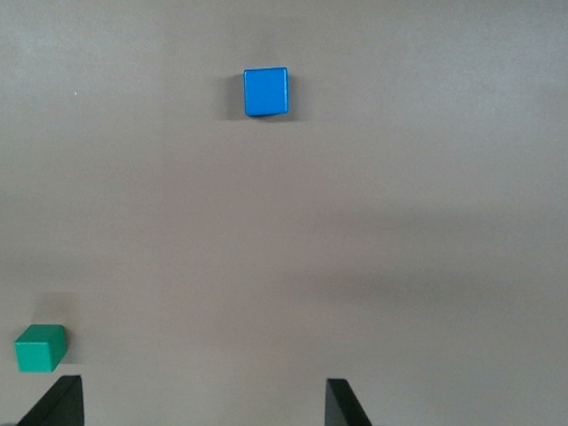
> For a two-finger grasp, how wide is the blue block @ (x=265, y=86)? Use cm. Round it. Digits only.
5
